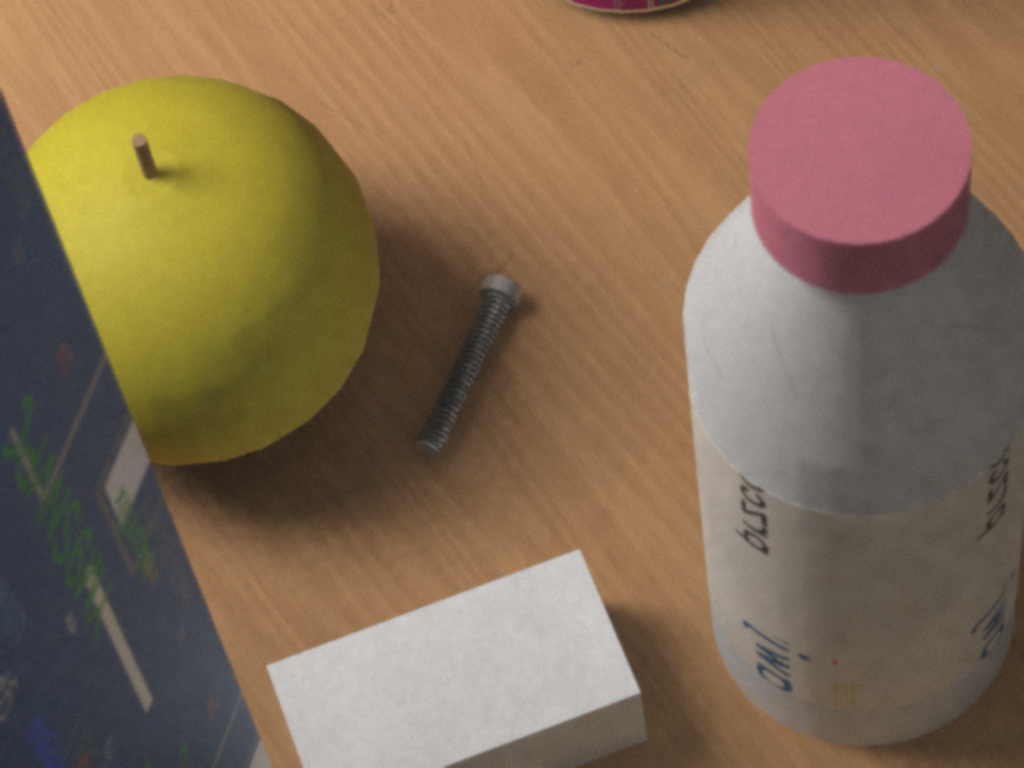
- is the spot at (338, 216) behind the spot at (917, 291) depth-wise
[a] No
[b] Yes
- b
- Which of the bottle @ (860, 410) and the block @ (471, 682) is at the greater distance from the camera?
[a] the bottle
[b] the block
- b
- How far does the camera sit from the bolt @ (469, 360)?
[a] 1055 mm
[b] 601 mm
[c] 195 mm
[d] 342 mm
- b
